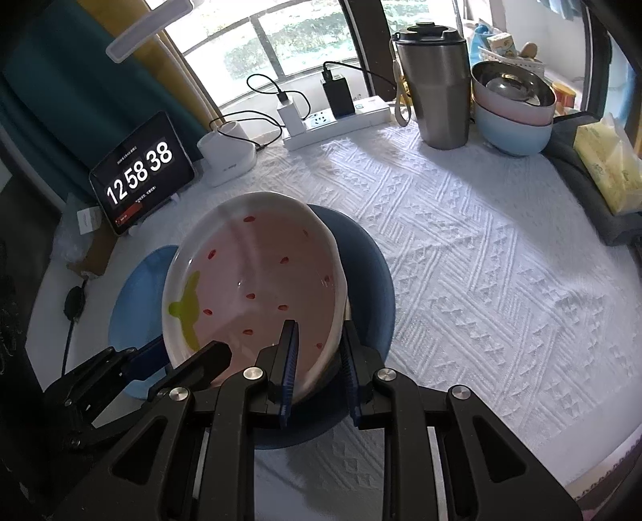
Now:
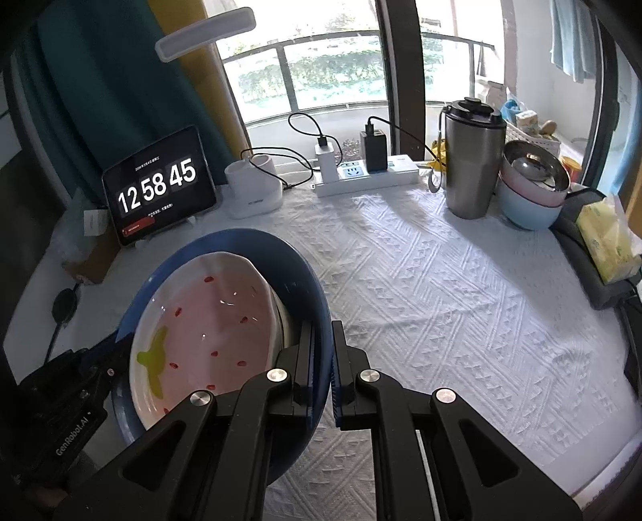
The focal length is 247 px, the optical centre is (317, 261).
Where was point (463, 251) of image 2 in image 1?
[439, 182]
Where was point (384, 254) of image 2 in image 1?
[350, 195]
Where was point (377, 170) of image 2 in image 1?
[344, 114]
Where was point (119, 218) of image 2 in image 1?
[111, 210]
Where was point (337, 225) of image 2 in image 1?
[305, 174]
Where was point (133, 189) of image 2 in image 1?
[118, 181]
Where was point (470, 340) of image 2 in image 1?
[449, 279]
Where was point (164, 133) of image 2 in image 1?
[138, 124]
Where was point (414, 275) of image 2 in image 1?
[382, 212]
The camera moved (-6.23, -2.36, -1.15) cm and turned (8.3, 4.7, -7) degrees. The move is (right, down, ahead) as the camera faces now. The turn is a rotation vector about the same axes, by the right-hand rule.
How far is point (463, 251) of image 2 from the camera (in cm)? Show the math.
In image 1: (439, 182)
Lens distortion: too large to triangulate
Estimated depth ≈ 28.3 cm
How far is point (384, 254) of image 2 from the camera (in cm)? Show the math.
In image 1: (350, 195)
Lens distortion: small
Corrected for the turn = (350, 195) rotated by (-8.3, -4.7, 7) degrees = (334, 236)
Shift in x = 334 - 384 = -50 px
Pixels from centre = 334 - 317 = 17 px
Depth = (focal length * move right - pixels from centre * move ahead) / shift = (247 * (-6.23) - 17 * (-1.15)) / (-50) = (-1538.81 - (-19.55)) / (-50) = -1519.26 / (-50) = 30.4 cm
